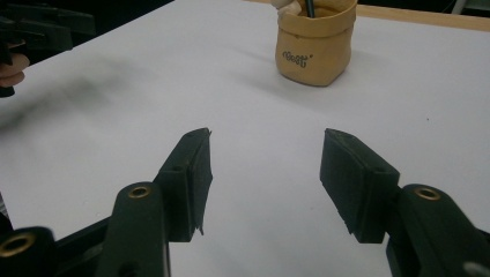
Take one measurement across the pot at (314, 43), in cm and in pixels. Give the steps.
True size ≈ 7.4 cm
Opposite edges: (278, 37), (349, 44)
Size in pixels = √((349 - 278)² + (44 - 37)²) = 71 px
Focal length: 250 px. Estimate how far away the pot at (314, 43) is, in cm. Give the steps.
Distance = focal length · true size / size in pixels = 250 · 7.4 / 71 = 26.1 cm
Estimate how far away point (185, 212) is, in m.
0.075
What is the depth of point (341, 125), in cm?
23.7
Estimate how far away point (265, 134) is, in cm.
24.7
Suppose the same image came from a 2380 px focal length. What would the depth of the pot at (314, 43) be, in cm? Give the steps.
Distance = focal length · true size / size in pixels = 2380 · 7.4 / 71 = 248.1 cm
